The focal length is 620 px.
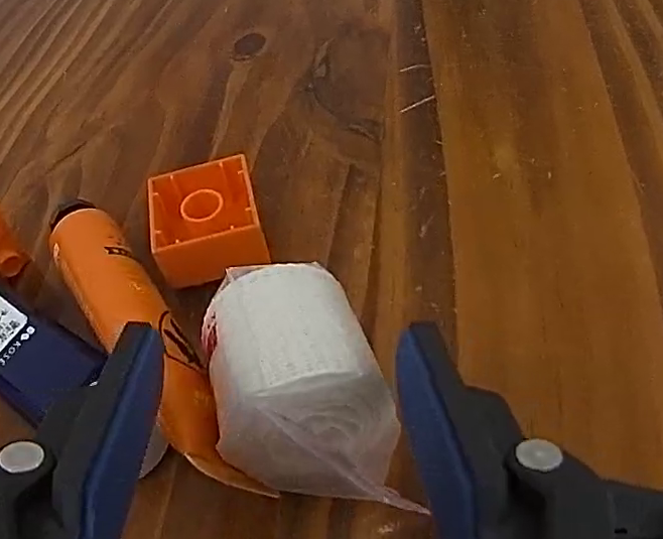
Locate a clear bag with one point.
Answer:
(300,379)

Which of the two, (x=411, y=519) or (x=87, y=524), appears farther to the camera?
(x=411, y=519)

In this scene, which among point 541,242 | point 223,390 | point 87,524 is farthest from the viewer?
point 541,242

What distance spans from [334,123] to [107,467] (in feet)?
0.56

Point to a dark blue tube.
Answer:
(8, 344)

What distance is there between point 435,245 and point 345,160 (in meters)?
0.05

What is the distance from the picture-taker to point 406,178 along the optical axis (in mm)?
207

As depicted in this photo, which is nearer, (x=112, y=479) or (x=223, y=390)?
(x=112, y=479)

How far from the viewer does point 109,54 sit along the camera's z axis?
281 mm

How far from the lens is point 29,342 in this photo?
0.15 metres

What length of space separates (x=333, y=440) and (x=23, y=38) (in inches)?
11.98

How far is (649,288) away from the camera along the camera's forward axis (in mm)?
169

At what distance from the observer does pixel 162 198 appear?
0.19 meters

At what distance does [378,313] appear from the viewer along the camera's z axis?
17.7 cm

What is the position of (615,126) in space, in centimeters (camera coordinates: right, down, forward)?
(10.7, -5.0, 21.0)

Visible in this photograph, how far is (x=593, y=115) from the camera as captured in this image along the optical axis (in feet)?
0.71

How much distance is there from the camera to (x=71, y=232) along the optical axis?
0.573ft

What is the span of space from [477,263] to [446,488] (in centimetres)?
10.7

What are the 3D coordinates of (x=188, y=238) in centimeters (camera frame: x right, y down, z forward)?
(-4.2, -0.9, 18.0)

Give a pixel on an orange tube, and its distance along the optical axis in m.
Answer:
[114, 288], 0.159 m
